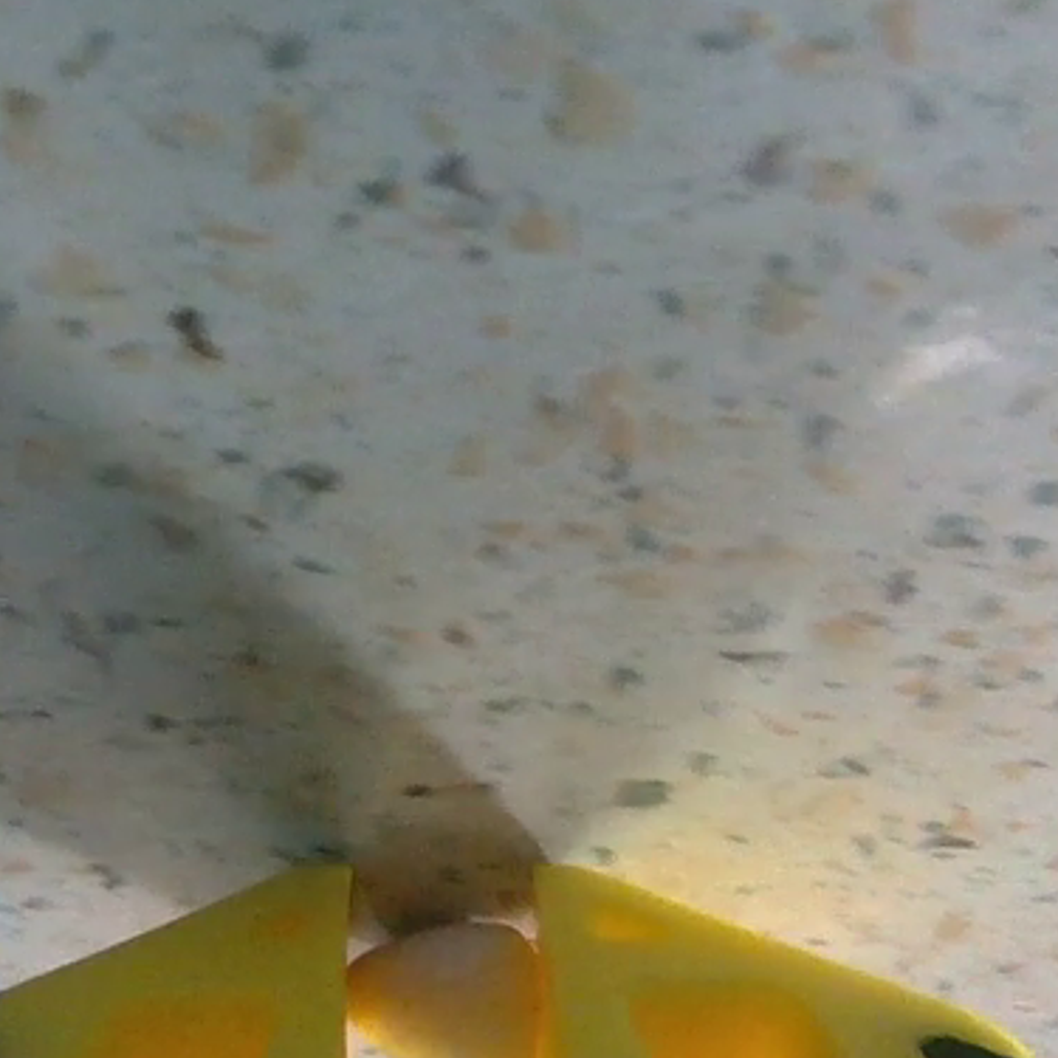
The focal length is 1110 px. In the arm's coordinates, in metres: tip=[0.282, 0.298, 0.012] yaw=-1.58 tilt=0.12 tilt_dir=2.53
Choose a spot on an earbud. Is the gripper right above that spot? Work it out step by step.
Earbud: pixel (441, 997)
Where the gripper would land: (446, 923)
Error right in the image ≈ 0.000 m
Error up in the image ≈ 0.000 m
Image right, in the arm's axes = (cos(yaw), sin(yaw)) = (cos(-1.58), sin(-1.58)) = (-0.009, -1.000)
Image up, in the arm's axes = (-sin(yaw), cos(yaw)) = (1.000, -0.009)
Move = error right × image right + error up × image up = 0.000 × (-0.009, -1.000) + 0.000 × (1.000, -0.009) = (0.000, 0.000) m
Target = tip + move = (0.282, 0.298) + (0.000, 0.000) = (0.282, 0.298) m
Distance to move = √(0.000² + 0.000²) = 0.000 m
Lined up (within 0.02 m)? 0.000 < 0.02, so yes
